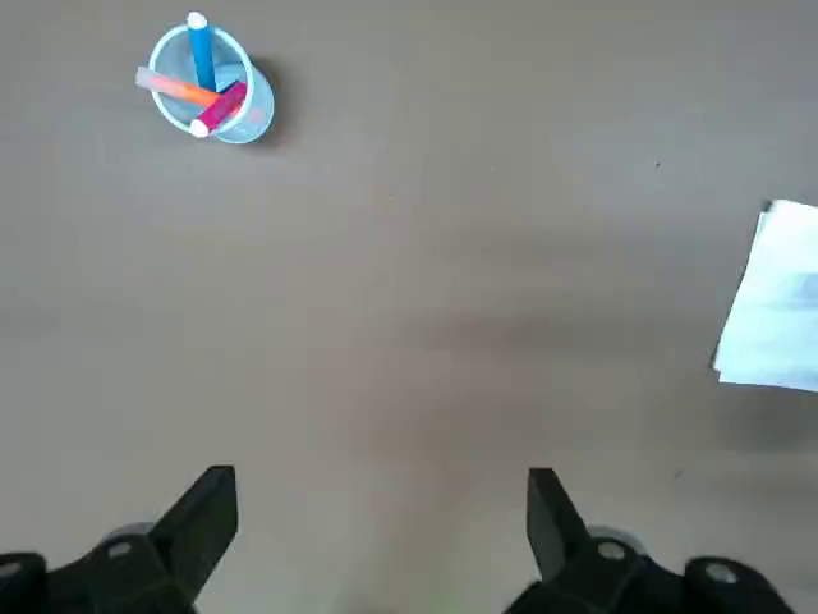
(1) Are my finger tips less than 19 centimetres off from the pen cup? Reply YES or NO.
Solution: NO
